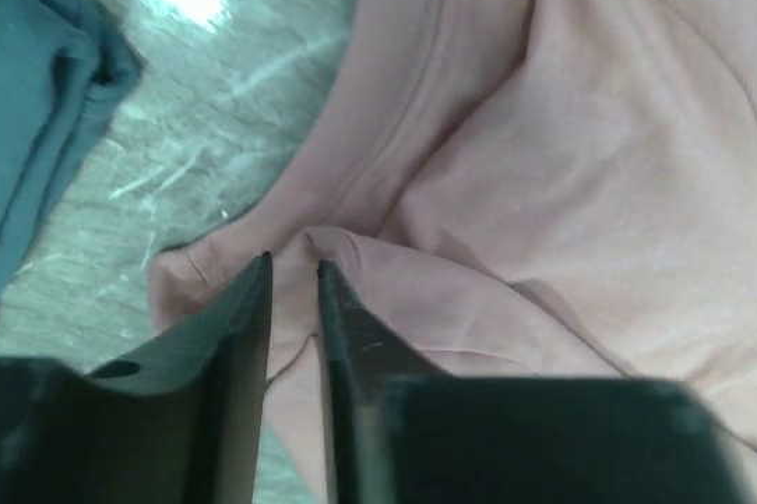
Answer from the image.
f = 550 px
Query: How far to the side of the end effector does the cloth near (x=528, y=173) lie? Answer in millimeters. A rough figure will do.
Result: 73 millimetres to the right
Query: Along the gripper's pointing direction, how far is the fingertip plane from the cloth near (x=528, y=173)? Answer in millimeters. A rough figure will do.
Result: 39 millimetres
